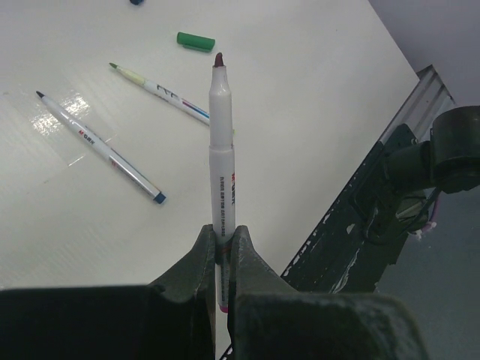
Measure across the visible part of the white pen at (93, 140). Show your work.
Actual size ≈ 13.6 cm
Edges: (36, 92), (163, 200)
Apparent size = √((163 - 36)² + (200 - 92)²) = 167 px
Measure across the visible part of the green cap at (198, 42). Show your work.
Actual size ≈ 3.9 cm
Edges: (177, 38), (213, 46)
Apparent size = √((213 - 177)² + (46 - 38)²) = 37 px
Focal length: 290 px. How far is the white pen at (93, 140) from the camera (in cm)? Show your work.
Distance = focal length · actual size / apparent size = 290 · 13.6 / 167 = 23.6 cm
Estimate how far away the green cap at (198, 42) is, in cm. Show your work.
Distance = focal length · actual size / apparent size = 290 · 3.9 / 37 = 30.6 cm
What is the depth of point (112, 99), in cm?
26.7
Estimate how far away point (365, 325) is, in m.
0.030
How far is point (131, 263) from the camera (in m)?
0.244
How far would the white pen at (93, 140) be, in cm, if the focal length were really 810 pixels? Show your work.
Distance = focal length · actual size / apparent size = 810 · 13.6 / 167 = 66.0 cm
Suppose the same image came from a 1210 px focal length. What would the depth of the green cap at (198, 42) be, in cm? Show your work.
Distance = focal length · actual size / apparent size = 1210 · 3.9 / 37 = 127.5 cm
